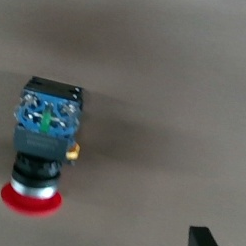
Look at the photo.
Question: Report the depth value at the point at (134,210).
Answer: 10.7 inches

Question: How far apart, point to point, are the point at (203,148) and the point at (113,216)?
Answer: 3.1 inches

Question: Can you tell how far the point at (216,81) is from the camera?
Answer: 9.4 inches

